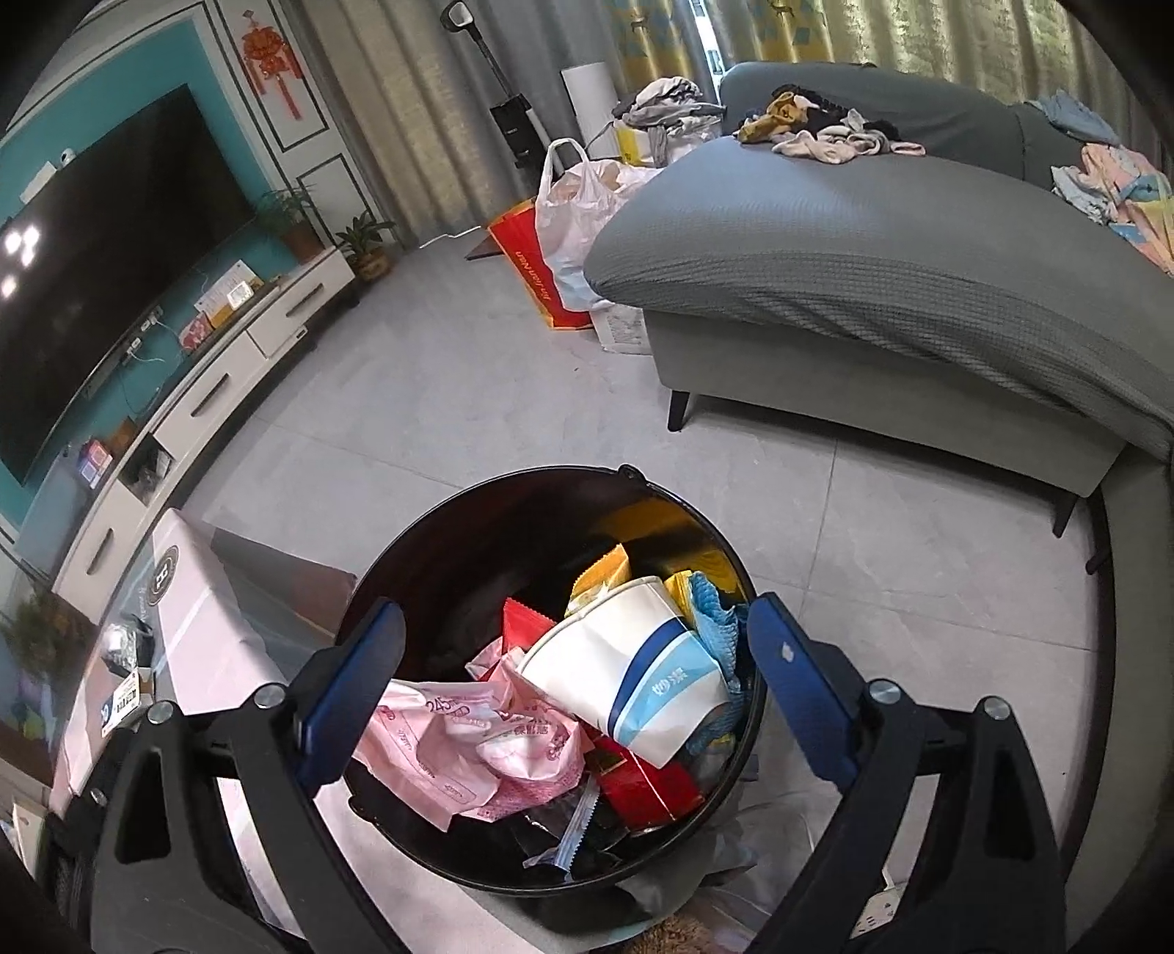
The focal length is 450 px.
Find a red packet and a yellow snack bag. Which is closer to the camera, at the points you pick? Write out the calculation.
Red packet: at (646, 786), depth ~ 19.2 cm
Yellow snack bag: at (610, 569), depth ~ 28.5 cm
Comparison: 19.2 < 28.5
Closer: red packet
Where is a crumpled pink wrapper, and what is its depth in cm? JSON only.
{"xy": [456, 742], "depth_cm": 18.0}
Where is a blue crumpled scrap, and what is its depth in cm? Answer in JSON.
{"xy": [716, 617], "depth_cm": 19.4}
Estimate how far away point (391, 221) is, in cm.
207.3
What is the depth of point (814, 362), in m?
0.528
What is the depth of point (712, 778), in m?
0.184
